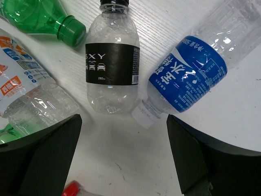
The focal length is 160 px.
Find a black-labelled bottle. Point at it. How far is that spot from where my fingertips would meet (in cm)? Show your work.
Where the fingertips would meet: pixel (123, 118), depth ≈ 14.9 cm
Black-labelled bottle: pixel (112, 65), depth ≈ 16.4 cm
Ahead = object depth − fingertip depth = 16.4 − 14.9 = 1.5 cm
Right of the fingertips ≈ -1.2 cm
Down from the fingertips ≈ -5.2 cm
Total distance = √(ahead² + right² + down²) = √(1.5² + (-1.2)² + (-5.2)²) = 5.5 cm
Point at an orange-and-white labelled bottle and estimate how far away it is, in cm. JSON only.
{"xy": [24, 94], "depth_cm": 16.9}
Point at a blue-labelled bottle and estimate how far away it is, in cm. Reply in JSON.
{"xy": [191, 73], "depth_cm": 16.4}
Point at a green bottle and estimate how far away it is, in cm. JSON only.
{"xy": [45, 21], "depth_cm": 17.0}
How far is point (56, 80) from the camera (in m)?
0.228
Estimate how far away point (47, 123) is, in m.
0.189
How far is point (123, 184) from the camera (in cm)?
26.6
